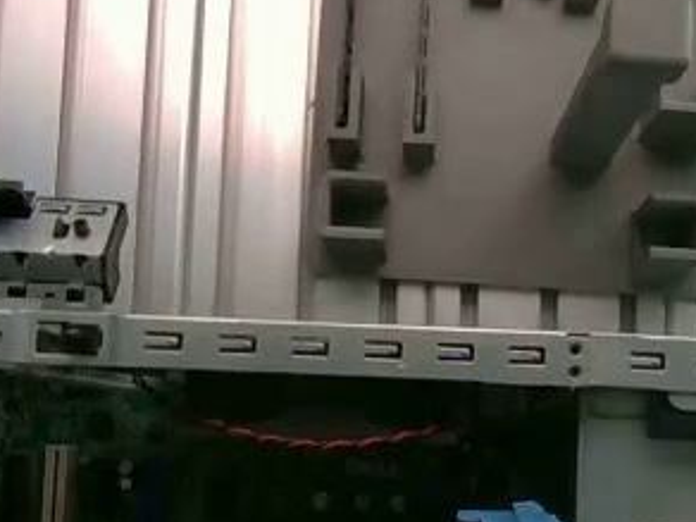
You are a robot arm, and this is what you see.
> What's the distance from my viewpoint to pixel <63, 25>, in inches? Roughly is fine.
about 20 in
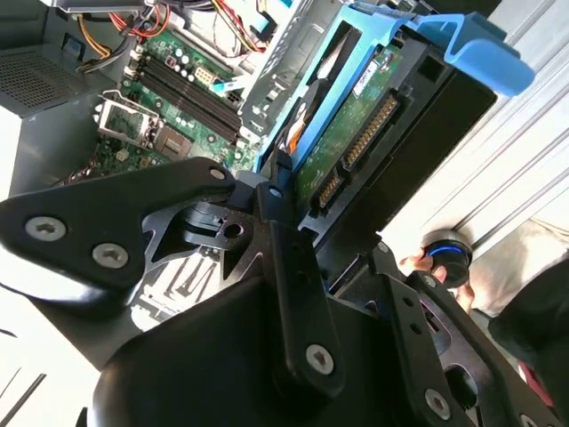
> What's the distance from my viewpoint to pixel <392, 302>, in inches? Roughly is fine.
about 4 in
